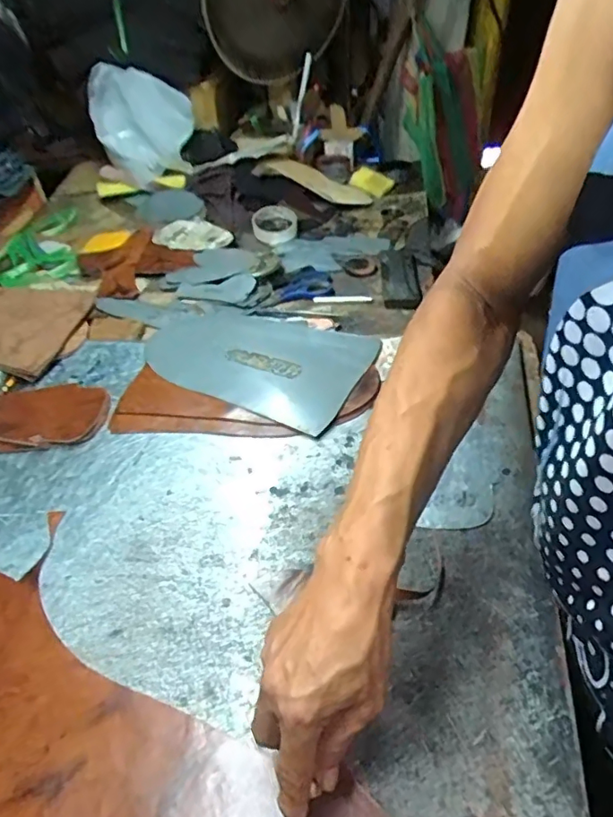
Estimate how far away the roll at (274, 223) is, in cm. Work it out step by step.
Opposite edges: (251, 226), (297, 226)
Actual size ~ 8.8 cm
Size in the image = 297 - 251 = 46 px
Focal length ~ 530 px
Distance from the camera = focal length * actual size / size in the image = 530 * 8.8 / 46 = 101.4 cm
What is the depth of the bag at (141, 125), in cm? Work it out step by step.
Opposite edges: (141, 69), (141, 187)
Actual size ~ 26.0 cm
Size in the image = 187 - 69 = 118 px
Distance from the camera = focal length * actual size / size in the image = 530 * 26.0 / 118 = 116.8 cm
